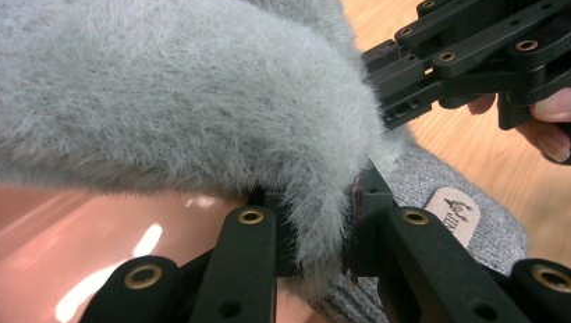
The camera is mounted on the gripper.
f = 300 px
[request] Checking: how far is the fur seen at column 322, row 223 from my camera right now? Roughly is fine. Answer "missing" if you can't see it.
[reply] 3 in.
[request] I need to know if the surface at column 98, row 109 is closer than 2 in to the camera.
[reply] No.
